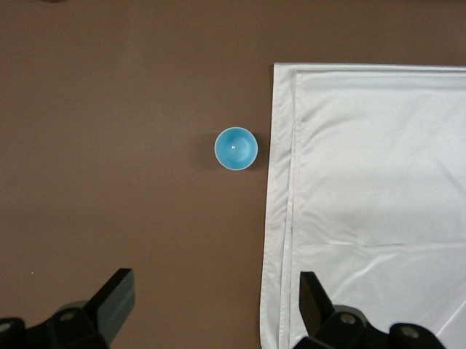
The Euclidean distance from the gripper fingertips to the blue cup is 43 cm.
